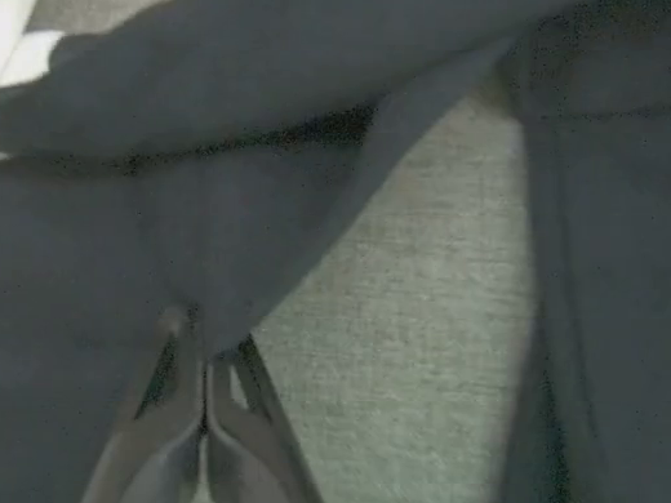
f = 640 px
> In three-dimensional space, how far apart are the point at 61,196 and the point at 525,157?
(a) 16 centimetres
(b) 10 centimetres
(b)
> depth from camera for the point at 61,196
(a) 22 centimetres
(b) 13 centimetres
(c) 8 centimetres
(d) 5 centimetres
(b)
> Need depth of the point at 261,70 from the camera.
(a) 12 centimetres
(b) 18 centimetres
(a)
